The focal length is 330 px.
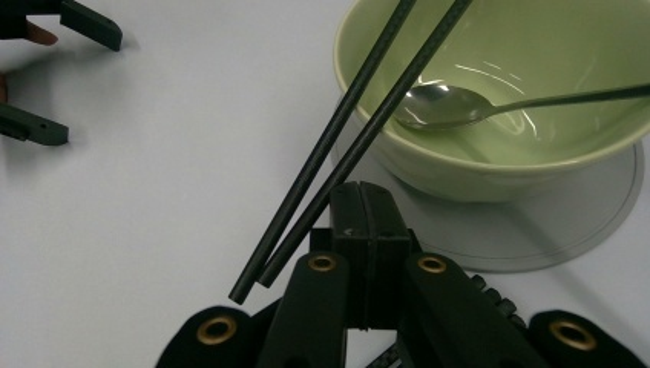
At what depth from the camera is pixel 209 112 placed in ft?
0.737

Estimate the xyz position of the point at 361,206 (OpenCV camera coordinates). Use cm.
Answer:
(1.0, 0.6, 8.9)

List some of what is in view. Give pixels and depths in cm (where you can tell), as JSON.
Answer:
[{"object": "green bowl", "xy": [491, 146], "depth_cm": 16.9}, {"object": "spoon", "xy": [445, 106], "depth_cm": 17.2}, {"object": "chopsticks", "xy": [362, 143]}]

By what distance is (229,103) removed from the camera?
226 millimetres

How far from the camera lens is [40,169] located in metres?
0.222

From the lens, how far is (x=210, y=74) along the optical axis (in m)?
0.243

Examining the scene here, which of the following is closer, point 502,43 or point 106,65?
point 502,43

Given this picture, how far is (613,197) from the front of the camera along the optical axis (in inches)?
6.20

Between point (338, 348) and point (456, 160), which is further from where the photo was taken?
point (456, 160)

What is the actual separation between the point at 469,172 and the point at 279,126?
13.2 centimetres

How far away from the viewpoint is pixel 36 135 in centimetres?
21.0

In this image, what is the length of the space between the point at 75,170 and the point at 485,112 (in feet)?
0.817

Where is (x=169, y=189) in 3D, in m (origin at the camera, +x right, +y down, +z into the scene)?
(-0.093, 0.003, 0.199)

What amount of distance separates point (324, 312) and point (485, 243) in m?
0.124

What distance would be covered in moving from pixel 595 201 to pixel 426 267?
0.457ft

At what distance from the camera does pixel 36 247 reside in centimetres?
19.2

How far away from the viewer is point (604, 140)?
0.118 meters

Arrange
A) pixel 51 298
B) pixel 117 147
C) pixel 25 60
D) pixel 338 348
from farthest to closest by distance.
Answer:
pixel 25 60, pixel 117 147, pixel 51 298, pixel 338 348
